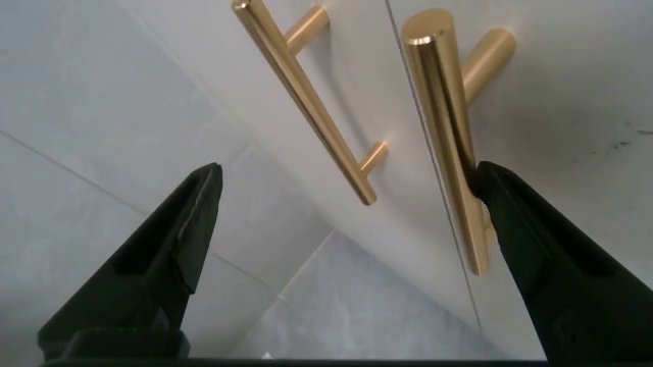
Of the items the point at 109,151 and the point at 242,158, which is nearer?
the point at 109,151

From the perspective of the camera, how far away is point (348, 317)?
76.1cm

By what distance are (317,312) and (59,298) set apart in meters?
0.506

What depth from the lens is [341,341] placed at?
74.0cm

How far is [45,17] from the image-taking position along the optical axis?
359 mm

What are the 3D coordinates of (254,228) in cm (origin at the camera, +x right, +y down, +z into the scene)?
(-14.8, 10.0, 70.2)

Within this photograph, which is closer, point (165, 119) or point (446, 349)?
point (165, 119)

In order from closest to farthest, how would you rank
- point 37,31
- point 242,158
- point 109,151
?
point 37,31 → point 109,151 → point 242,158

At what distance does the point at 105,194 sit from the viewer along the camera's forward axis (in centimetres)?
48.9

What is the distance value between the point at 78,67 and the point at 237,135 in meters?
0.238

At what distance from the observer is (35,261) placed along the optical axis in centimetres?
47.1

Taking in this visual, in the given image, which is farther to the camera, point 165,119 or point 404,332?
point 404,332

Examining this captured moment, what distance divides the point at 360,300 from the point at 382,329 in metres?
0.081

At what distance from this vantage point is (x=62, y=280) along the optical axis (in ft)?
1.659

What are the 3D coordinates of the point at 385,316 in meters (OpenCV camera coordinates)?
(0.132, 0.297, 0.728)

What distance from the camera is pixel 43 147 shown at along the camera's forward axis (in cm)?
41.9

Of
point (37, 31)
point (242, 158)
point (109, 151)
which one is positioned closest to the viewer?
point (37, 31)

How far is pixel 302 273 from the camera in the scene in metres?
0.866

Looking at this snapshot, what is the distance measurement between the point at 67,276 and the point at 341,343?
534mm

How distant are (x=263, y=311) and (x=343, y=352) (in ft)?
0.745

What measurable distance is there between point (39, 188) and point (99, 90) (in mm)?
153

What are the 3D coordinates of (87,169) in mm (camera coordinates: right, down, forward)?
(-331, -16, 460)

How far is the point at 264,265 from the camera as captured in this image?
76.9cm
